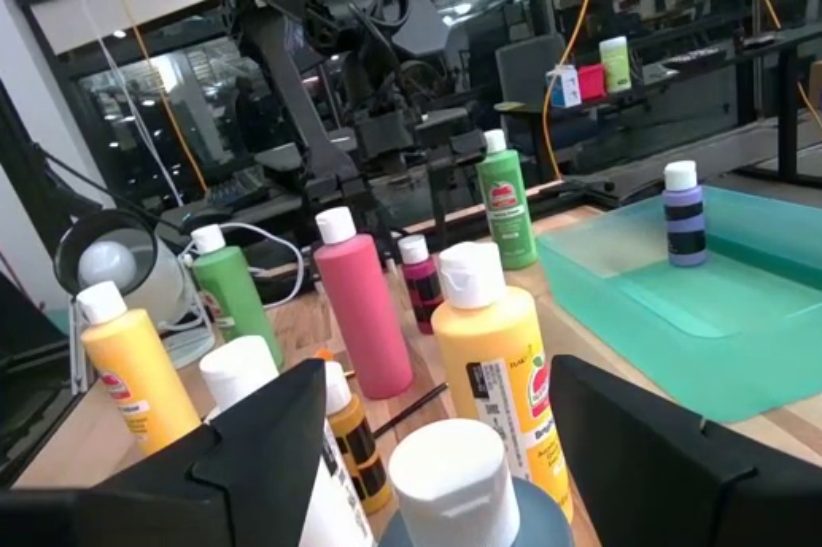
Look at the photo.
**To bring the white cap at pixel (x=449, y=474) horizontally closer to the green bottle at pixel (x=223, y=279), is moving it leftward in the image the wrong way?**
no

**If the gripper is at the image centre, which way, left or right, must it move in the image to get away from the green bottle at pixel (x=223, y=279)?**
right

**With y growing downward, would a filter keeping objects whose y is smaller than the y of the green bottle at pixel (x=223, y=279) keep the white cap at pixel (x=449, y=474)?**
no

**Pulled directly away from the camera, would the green bottle at pixel (x=223, y=279) lead the way ahead of the white cap at pixel (x=449, y=474)?**
yes

